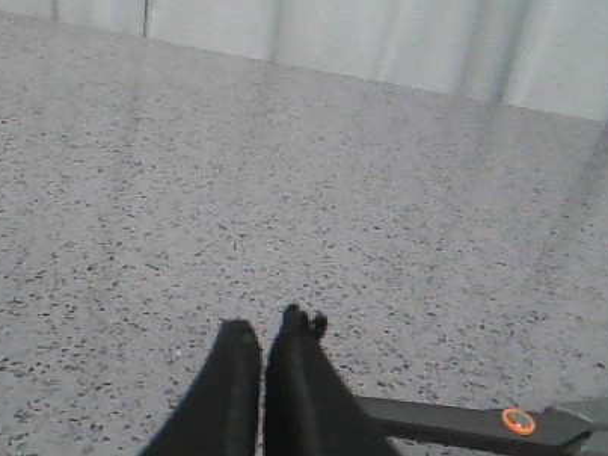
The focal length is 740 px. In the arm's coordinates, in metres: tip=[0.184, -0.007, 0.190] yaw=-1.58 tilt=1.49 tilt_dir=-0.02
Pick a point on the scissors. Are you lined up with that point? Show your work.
Scissors: at (598, 426)
Going straight down, the gripper lands: below the image
Offset right in the image ≈ 0.128 m
Offset up in the image ≈ 0.094 m
Image right, in the arm's axes = (cos(yaw), sin(yaw)) = (cos(-1.58), sin(-1.58)) = (-0.009, -1.000)
Image up, in the arm's axes = (-sin(yaw), cos(yaw)) = (1.000, -0.009)
Move = offset right * image right + offset up * image up = 0.128 * (-0.009, -1.000) + 0.094 * (1.000, -0.009) = (0.093, -0.129) m
New position = tip + move = (0.184, -0.007) + (0.093, -0.129) = (0.277, -0.136) m
Distance to move = sqrt(0.093^2 + (-0.129)^2) = 0.159 m
Lined up (within 0.02 m)? 0.159 >= 0.02, so no
